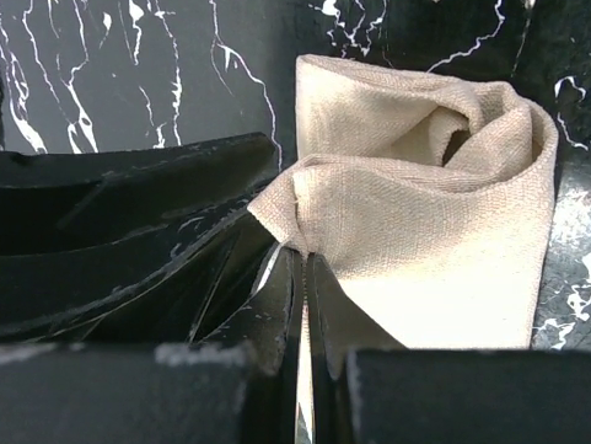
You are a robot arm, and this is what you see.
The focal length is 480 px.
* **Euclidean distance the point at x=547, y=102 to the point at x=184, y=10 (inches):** 5.6
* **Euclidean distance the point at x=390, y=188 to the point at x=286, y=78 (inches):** 3.1
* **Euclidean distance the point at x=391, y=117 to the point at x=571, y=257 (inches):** 3.1
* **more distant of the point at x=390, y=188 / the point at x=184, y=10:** point at x=184, y=10
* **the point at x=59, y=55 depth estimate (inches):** 10.0
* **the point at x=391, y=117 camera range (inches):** 5.8
